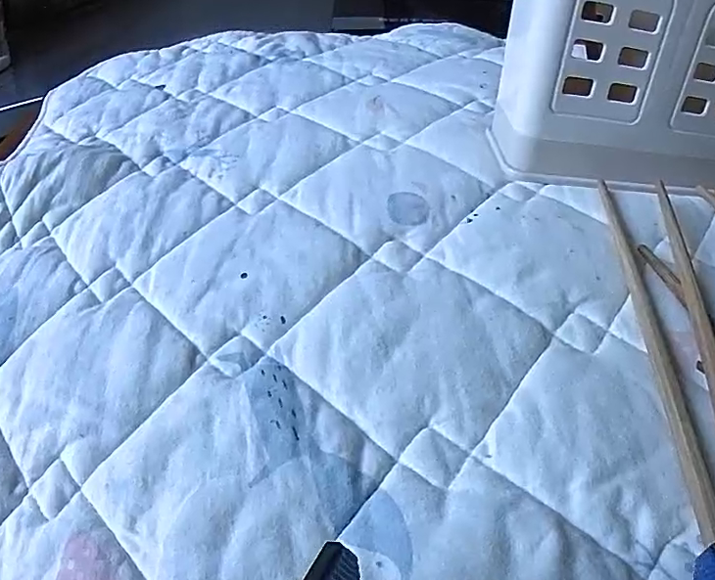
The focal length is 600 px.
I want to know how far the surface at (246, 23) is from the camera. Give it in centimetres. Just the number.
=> 59.6
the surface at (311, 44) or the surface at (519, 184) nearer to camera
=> surface at (519, 184)
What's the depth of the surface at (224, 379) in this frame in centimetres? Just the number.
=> 19.8
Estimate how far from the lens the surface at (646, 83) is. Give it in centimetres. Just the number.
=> 25.1
